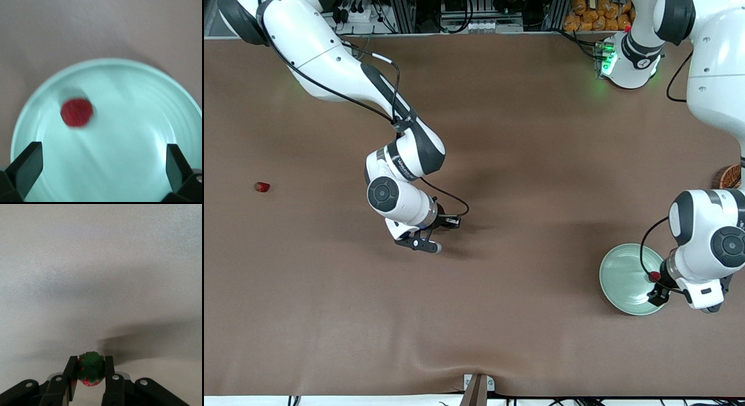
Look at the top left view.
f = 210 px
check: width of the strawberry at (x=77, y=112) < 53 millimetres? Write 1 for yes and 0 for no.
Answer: 1
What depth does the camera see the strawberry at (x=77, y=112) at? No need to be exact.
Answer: 199 millimetres
